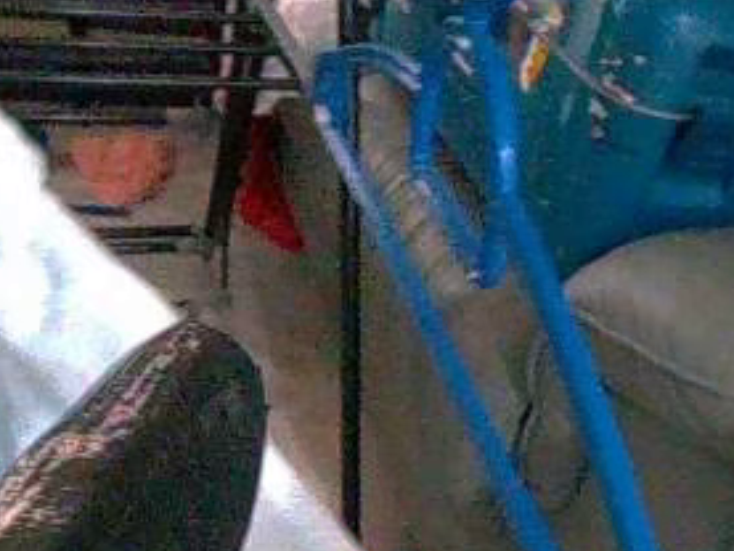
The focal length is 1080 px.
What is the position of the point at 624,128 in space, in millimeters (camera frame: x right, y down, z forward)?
(158, -89, 653)

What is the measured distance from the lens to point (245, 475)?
0.099 metres

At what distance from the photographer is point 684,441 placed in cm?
49.4

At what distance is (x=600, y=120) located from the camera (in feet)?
2.149

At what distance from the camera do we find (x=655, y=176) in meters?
0.669

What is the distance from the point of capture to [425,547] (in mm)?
823

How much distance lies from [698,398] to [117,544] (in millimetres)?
460

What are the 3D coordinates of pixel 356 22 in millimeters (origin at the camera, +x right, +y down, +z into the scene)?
(-6, -195, 865)

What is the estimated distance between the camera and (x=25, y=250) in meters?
0.247

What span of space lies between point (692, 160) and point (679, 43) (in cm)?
7.7

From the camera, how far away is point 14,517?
72mm

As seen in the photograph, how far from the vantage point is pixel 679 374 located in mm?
510

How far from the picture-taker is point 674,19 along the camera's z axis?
63.0cm

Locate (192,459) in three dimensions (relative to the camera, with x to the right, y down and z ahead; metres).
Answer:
(-0.013, 0.015, 0.085)
